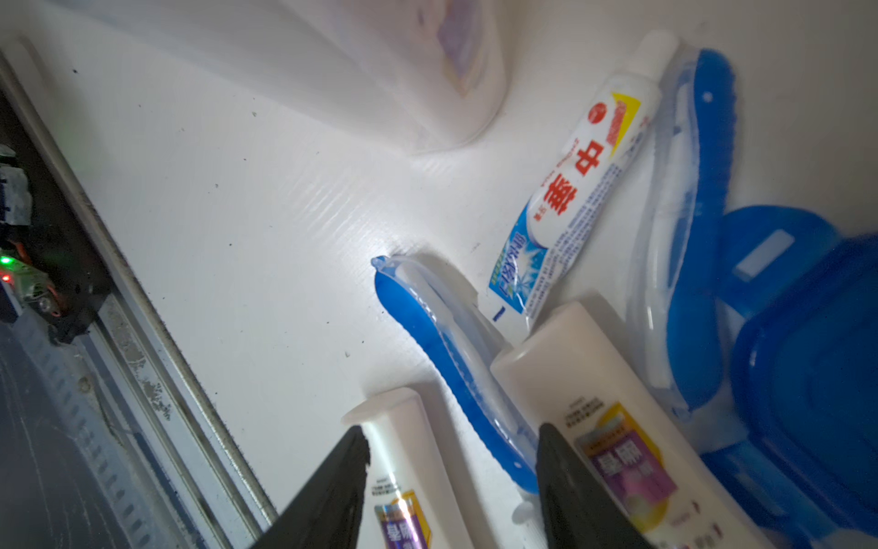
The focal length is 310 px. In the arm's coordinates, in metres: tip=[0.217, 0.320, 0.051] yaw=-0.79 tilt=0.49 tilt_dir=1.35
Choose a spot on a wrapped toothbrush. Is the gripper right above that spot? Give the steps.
Wrapped toothbrush: at (442, 333)
Spot straight below the gripper: (468, 400)
Error right in the picture ≈ -0.011 m
Error up in the picture ≈ 0.025 m
Picture right, in the arm's axes = (cos(yaw), sin(yaw)) = (cos(-0.79), sin(-0.79)) = (0.704, -0.710)
Picture up, in the arm's axes = (-sin(yaw), cos(yaw)) = (0.710, 0.704)
Move = error right * picture right + error up * picture up = -0.011 * (0.704, -0.710) + 0.025 * (0.710, 0.704) = (0.010, 0.025) m
Target = tip + move = (0.217, 0.320) + (0.010, 0.025) = (0.227, 0.345) m
Distance to move = sqrt(0.010^2 + 0.025^2) = 0.027 m
Lined up (within 0.02 m)? 0.027 >= 0.02, so no
